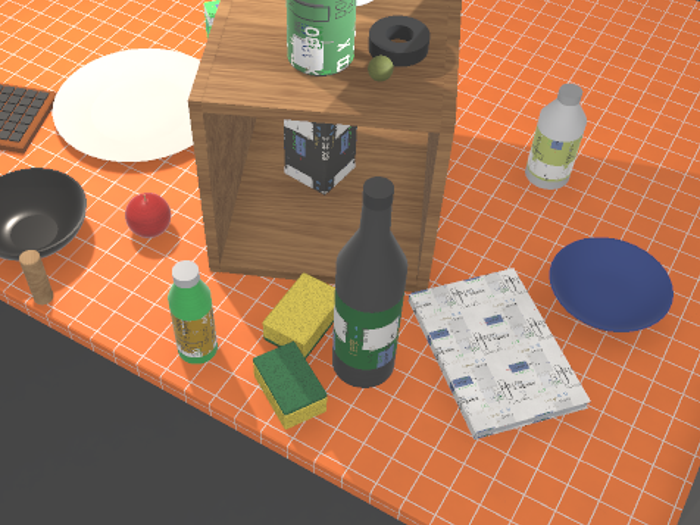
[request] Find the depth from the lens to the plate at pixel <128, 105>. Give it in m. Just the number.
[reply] 1.41
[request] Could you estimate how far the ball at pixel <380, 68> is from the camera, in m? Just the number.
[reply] 1.00
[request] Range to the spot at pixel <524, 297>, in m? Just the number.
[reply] 1.18
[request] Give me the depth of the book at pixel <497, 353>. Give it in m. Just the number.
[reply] 1.12
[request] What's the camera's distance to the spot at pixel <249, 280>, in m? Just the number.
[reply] 1.20
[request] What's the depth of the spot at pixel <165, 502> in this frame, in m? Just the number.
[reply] 1.97
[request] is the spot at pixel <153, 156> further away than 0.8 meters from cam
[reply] yes
